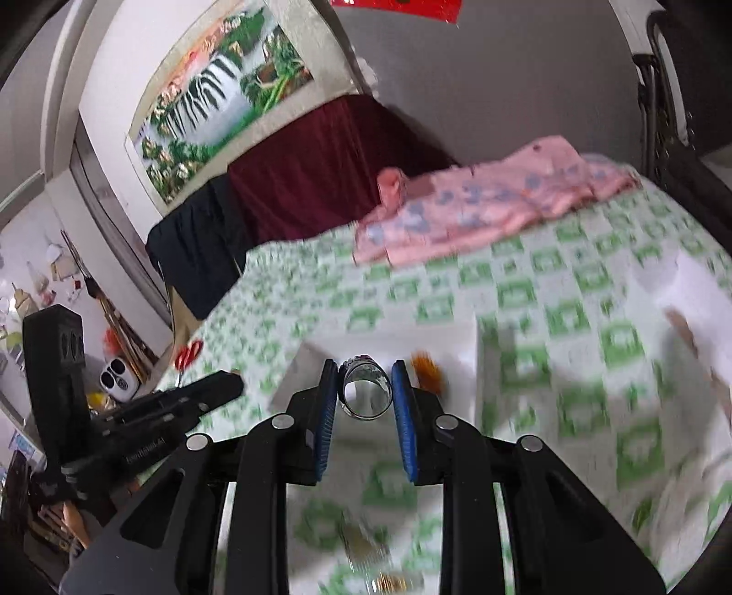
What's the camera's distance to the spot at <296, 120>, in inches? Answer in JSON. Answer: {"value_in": 20.3}
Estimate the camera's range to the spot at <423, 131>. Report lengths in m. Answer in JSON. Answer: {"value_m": 0.631}
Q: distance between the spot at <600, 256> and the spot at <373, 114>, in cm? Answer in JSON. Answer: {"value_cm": 54.2}
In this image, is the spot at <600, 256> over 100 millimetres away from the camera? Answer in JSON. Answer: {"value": true}
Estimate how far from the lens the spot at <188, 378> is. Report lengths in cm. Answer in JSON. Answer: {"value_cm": 43.3}
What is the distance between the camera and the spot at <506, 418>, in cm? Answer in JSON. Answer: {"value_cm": 17.8}
